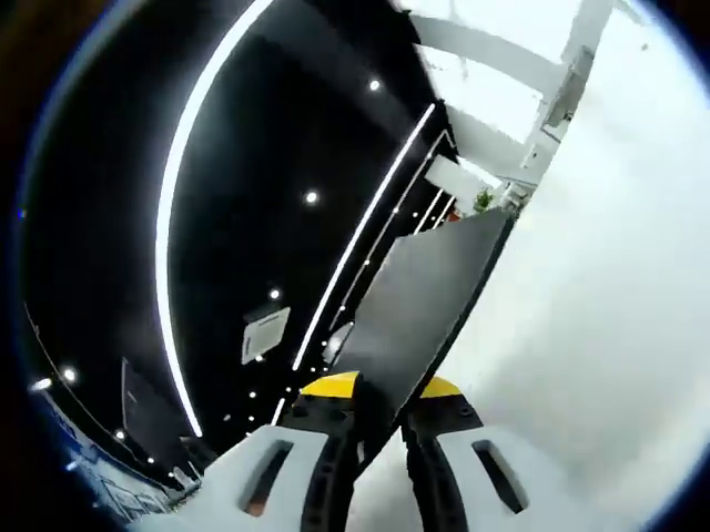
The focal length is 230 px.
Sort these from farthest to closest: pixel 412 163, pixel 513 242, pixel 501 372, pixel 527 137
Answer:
pixel 412 163
pixel 527 137
pixel 513 242
pixel 501 372

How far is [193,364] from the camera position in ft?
7.949

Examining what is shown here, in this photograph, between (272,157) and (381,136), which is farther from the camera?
(381,136)

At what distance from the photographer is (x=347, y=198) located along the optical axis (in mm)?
3665

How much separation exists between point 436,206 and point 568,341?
6525mm

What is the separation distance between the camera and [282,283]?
11.288ft

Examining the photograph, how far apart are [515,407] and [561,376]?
0.173 ft

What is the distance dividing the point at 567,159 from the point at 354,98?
9.517 ft

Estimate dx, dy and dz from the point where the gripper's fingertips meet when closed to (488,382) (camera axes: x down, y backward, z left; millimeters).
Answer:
(79, -106, -119)

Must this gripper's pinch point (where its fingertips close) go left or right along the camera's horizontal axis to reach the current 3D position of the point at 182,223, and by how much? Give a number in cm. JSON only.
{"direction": "left", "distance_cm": 186.0}

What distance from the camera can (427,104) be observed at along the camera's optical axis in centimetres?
369.7

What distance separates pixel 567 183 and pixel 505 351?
0.366 m

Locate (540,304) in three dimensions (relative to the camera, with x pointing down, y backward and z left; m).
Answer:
(0.042, -0.233, -0.195)

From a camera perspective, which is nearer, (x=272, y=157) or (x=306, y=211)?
(x=272, y=157)

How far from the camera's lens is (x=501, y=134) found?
3.422m

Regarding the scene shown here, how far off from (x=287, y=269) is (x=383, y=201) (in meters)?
2.444

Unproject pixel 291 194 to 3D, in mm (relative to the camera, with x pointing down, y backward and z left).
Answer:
(-934, -2680, 1088)

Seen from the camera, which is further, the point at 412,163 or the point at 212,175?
the point at 412,163

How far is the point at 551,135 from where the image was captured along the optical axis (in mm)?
1879

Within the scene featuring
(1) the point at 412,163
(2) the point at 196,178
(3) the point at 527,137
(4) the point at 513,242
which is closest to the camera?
(4) the point at 513,242

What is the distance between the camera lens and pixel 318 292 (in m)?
4.523

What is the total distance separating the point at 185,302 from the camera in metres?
2.009

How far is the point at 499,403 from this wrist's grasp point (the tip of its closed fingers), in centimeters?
14.0

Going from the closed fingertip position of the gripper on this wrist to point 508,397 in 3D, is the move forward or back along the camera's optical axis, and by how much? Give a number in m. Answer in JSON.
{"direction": "forward", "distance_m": 0.046}

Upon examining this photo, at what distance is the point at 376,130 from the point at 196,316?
3.646 m

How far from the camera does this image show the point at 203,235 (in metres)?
1.902

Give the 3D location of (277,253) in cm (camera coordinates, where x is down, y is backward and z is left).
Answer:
(-22.5, -304.0, 139.3)
